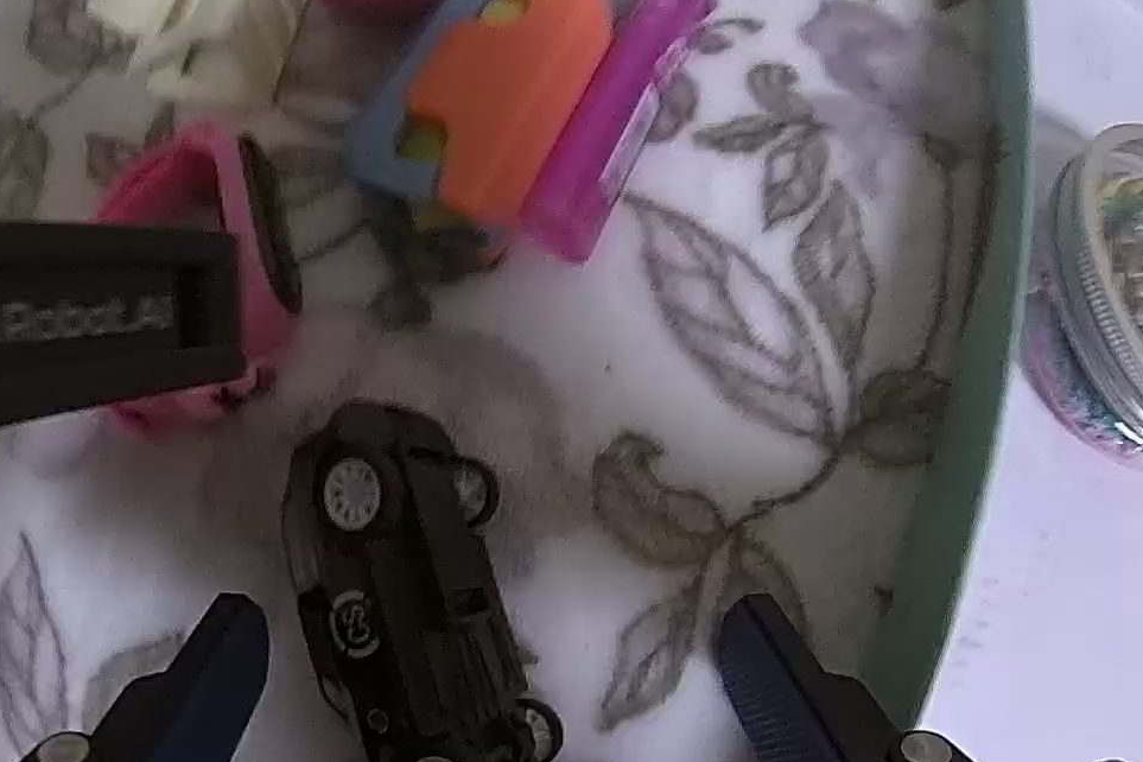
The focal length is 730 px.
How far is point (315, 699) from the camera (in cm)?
12.5
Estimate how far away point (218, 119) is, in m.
0.16
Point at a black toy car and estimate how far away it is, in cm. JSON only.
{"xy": [401, 611], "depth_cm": 9.9}
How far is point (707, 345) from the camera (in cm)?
13.5
